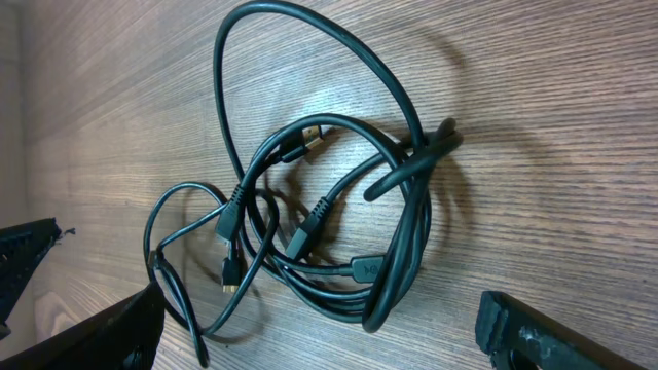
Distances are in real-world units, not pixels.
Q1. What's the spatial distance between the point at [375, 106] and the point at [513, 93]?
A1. Approximately 0.07 meters.

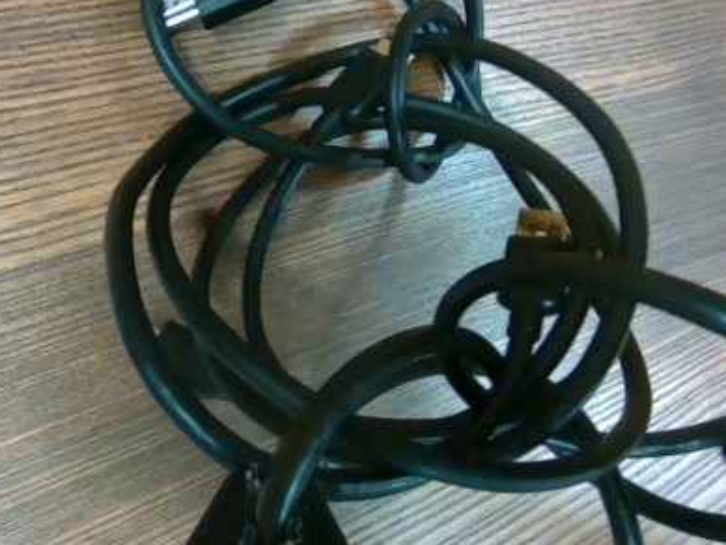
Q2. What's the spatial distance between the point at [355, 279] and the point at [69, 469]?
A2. Approximately 0.11 meters.

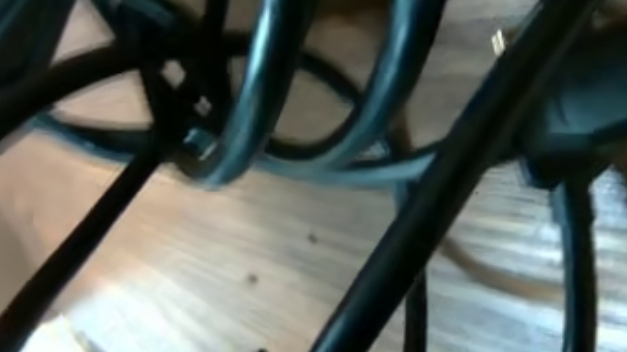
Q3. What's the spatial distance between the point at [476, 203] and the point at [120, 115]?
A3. Approximately 0.20 meters.

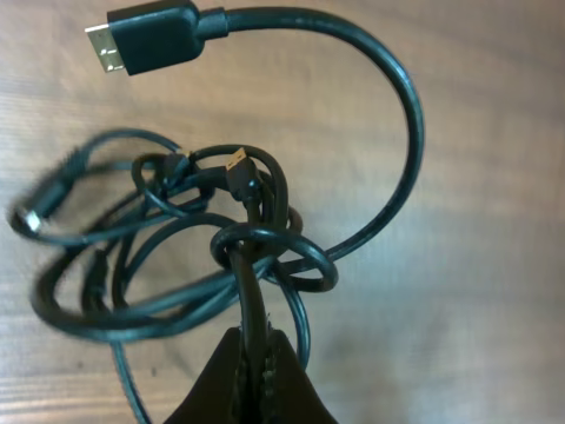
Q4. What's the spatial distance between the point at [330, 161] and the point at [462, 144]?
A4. Approximately 0.14 meters.

